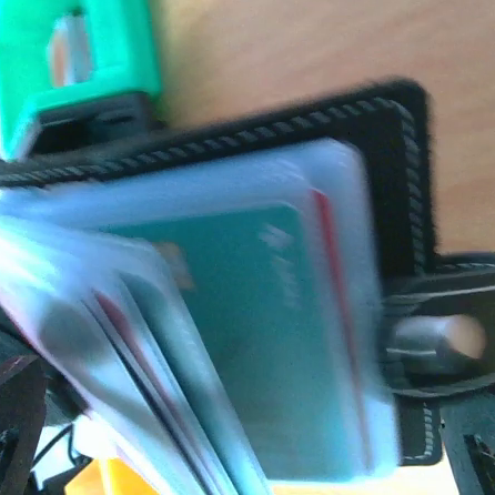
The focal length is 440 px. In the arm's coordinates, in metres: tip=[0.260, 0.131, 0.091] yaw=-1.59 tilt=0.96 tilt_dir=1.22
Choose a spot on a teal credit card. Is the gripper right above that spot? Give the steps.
Teal credit card: at (244, 272)
Going straight down, the gripper lands at: (240, 380)
Offset right in the picture ≈ 0.013 m
Offset up in the picture ≈ 0.029 m
Picture right, in the arm's axes = (cos(yaw), sin(yaw)) = (cos(-1.59), sin(-1.59)) = (-0.019, -1.000)
Picture up, in the arm's axes = (-sin(yaw), cos(yaw)) = (1.000, -0.019)
Move = offset right * picture right + offset up * picture up = 0.013 * (-0.019, -1.000) + 0.029 * (1.000, -0.019) = (0.029, -0.014) m
Target = tip + move = (0.260, 0.131) + (0.029, -0.014) = (0.289, 0.117) m
Length of the move = sqrt(0.029^2 + (-0.014)^2) = 0.032 m
Lined up (within 0.02 m)? 0.032 >= 0.02, so no
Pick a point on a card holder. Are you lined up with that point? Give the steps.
Card holder: at (382, 118)
Going straight down, the gripper lands at: (240, 380)
Offset right in the picture ≈ 0.028 m
Offset up in the picture ≈ 0.055 m
Picture right, in the arm's axes = (cos(yaw), sin(yaw)) = (cos(-1.59), sin(-1.59)) = (-0.019, -1.000)
Picture up, in the arm's axes = (-sin(yaw), cos(yaw)) = (1.000, -0.019)
Move = offset right * picture right + offset up * picture up = 0.028 * (-0.019, -1.000) + 0.055 * (1.000, -0.019) = (0.054, -0.029) m
Target = tip + move = (0.260, 0.131) + (0.054, -0.029) = (0.314, 0.102) m
Length of the move = sqrt(0.054^2 + (-0.029)^2) = 0.061 m
Lined up (within 0.02 m)? 0.061 >= 0.02, so no
